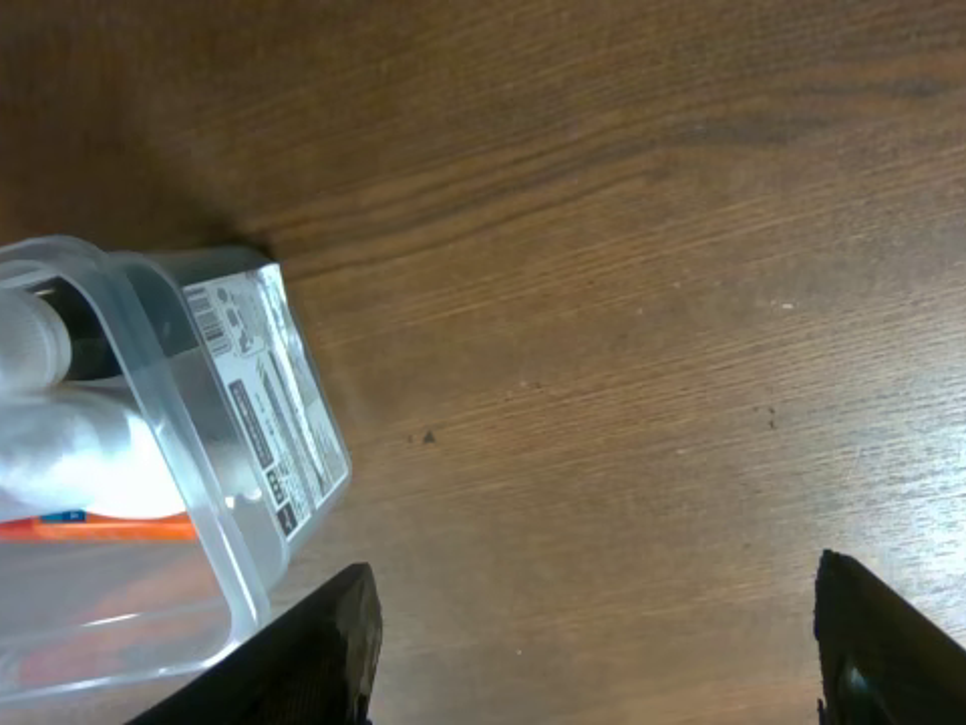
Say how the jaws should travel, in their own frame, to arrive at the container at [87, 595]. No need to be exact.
Left by 24 cm; down by 17 cm; forward by 17 cm

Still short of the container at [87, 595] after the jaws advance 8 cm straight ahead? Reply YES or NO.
YES

